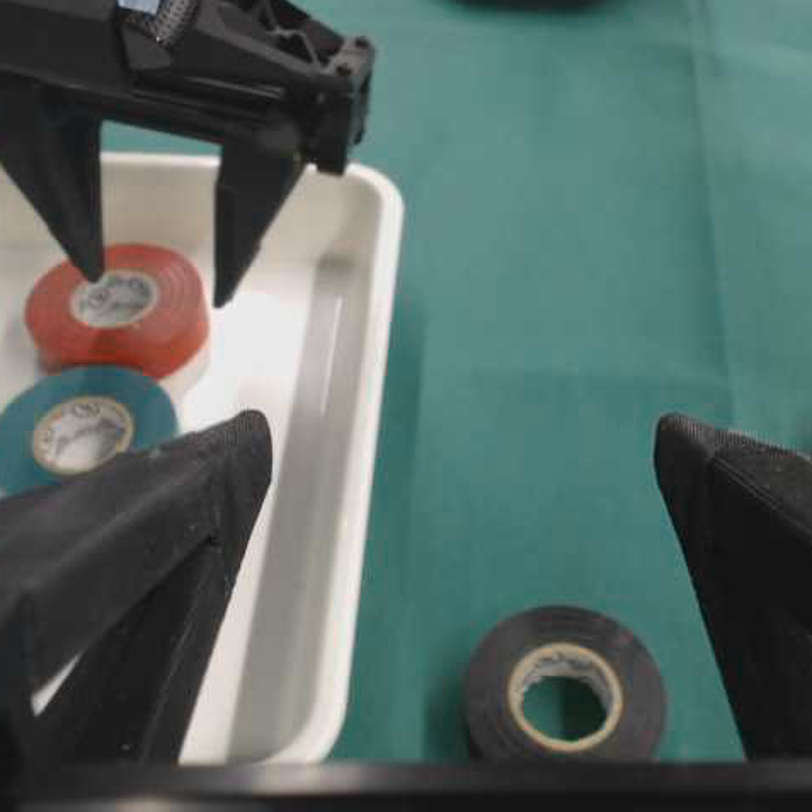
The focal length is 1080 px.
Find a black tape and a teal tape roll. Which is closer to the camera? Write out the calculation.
Black tape: at (543, 642), depth ≈ 37.2 cm
Teal tape roll: at (85, 416), depth ≈ 43.6 cm
Compare the depths: 37.2 < 43.6
Answer: black tape
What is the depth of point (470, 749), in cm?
36.1
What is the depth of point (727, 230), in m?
0.540
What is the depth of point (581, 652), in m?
0.370
